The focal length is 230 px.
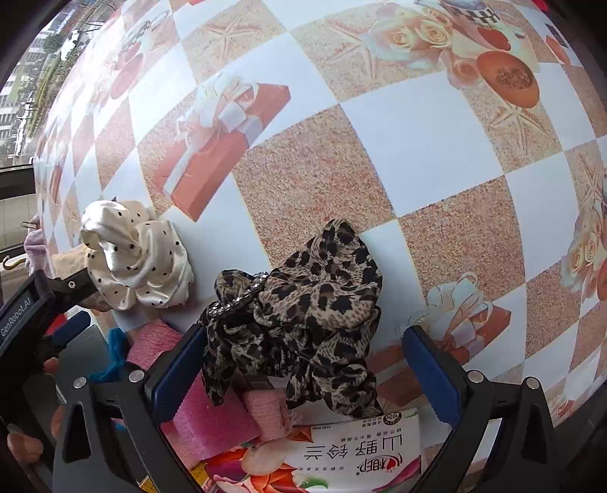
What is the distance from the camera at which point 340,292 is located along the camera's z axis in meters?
0.080

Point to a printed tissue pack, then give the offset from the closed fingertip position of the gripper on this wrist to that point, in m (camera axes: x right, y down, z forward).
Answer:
(342,455), offset (0.020, 0.081, -0.027)

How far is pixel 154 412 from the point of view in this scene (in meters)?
0.054

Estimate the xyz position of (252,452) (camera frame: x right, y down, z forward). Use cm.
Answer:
(-3.9, 13.9, 12.2)

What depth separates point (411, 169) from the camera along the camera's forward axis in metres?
0.094

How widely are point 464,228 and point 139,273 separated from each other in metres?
0.163

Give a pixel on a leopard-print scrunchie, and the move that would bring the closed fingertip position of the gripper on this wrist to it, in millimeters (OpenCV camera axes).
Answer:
(304, 315), offset (-2, -18, -52)

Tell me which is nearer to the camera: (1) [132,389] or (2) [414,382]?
(1) [132,389]

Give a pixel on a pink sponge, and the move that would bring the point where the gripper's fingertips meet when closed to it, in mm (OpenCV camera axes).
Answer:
(213, 417), offset (-53, 52, -28)

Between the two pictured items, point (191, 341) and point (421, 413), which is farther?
point (421, 413)

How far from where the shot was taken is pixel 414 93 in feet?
0.275

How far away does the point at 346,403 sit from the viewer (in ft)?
0.245

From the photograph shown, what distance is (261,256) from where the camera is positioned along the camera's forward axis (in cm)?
12.1

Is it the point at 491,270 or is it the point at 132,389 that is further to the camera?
the point at 491,270

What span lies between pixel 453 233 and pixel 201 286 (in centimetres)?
14.4

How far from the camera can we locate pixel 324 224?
109 mm

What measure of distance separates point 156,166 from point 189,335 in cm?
11.2

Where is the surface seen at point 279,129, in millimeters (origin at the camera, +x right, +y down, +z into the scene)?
(-13, -65, 104)

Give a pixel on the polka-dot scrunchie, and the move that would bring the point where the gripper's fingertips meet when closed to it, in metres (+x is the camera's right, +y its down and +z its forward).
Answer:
(133, 258), offset (-0.086, -0.037, -0.037)

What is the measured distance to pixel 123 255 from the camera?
8.8cm

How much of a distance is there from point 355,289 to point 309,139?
73 mm
